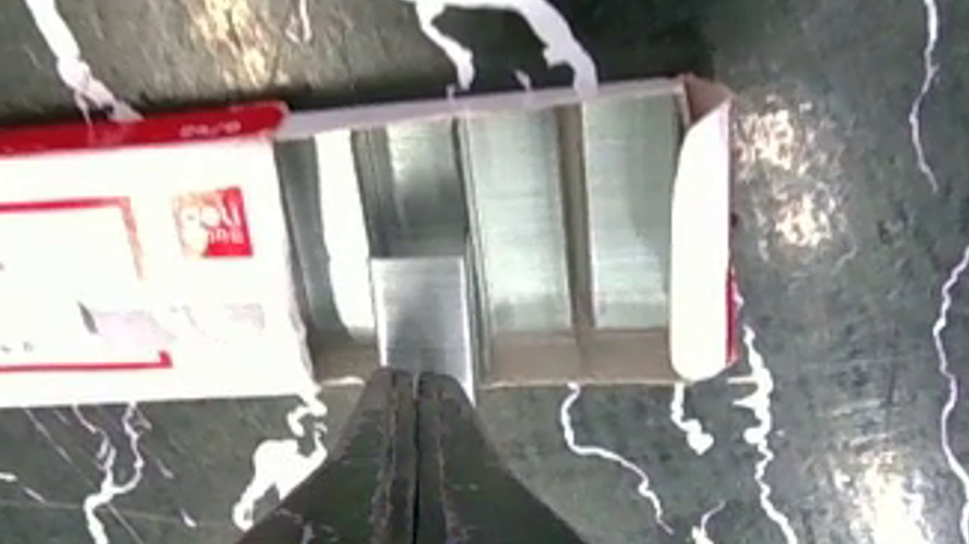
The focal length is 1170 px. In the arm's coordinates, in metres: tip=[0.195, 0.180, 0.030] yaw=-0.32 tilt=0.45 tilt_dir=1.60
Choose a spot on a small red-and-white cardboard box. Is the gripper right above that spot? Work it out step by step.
Small red-and-white cardboard box: at (87, 260)
Spot straight below the gripper: (446, 325)
Error right in the image: about -0.047 m
Error up in the image: about 0.014 m
Image right, in the arm's axes = (cos(yaw), sin(yaw)) = (cos(-0.32), sin(-0.32)) = (0.949, -0.315)
Image up, in the arm's axes = (-sin(yaw), cos(yaw)) = (0.315, 0.949)
Move = error right * image right + error up * image up = -0.047 * (0.949, -0.315) + 0.014 * (0.315, 0.949) = (-0.040, 0.028) m
Goal = tip + move = (0.195, 0.180) + (-0.040, 0.028) = (0.155, 0.208) m
Length of the move = sqrt((-0.040)^2 + 0.028^2) = 0.049 m
Lined up (within 0.02 m)? 0.049 >= 0.02, so no
